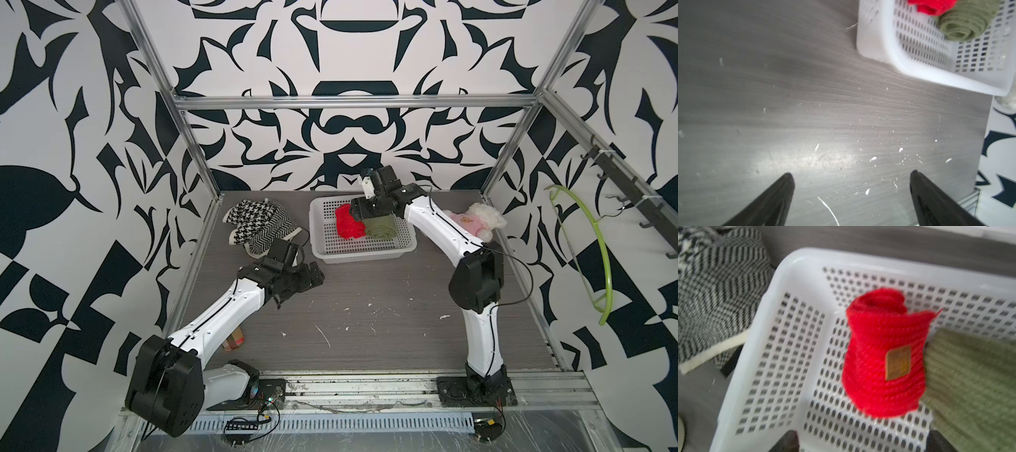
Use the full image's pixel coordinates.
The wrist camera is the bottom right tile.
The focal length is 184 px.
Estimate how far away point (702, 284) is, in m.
0.26
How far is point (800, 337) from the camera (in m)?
0.25
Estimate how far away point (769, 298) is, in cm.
21.3
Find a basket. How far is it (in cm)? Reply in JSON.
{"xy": [750, 395], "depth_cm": 20.5}
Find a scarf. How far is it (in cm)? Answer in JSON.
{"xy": [882, 353], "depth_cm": 18.7}
